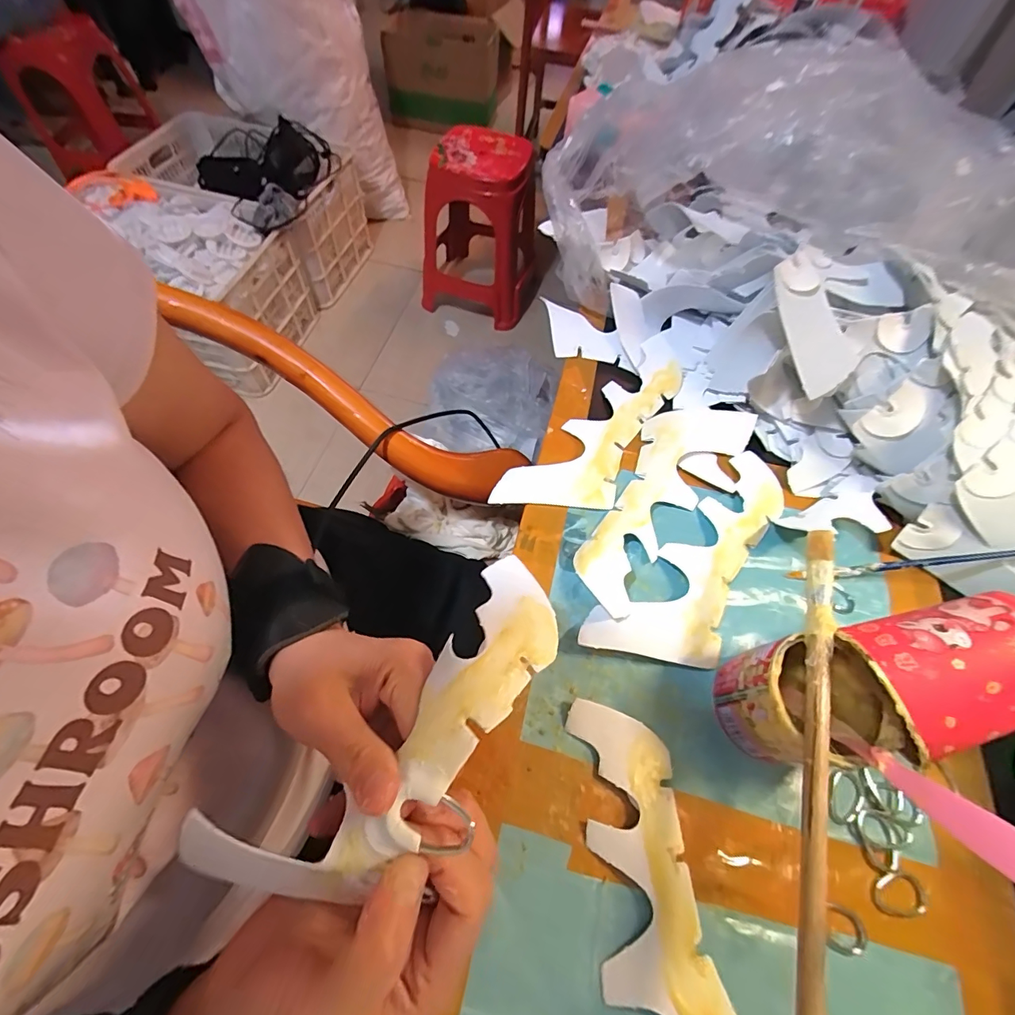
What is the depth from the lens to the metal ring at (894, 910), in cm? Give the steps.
Edge pixels: (870, 894), (926, 894)
Physical span parallel to the image plane ≈ 3.0 cm
Span in pixels = 926 - 870 = 56 px
Focal length ≈ 450 px
Distance = focal length · physical span / span in pixels = 450 · 3.0 / 56 = 24.1 cm
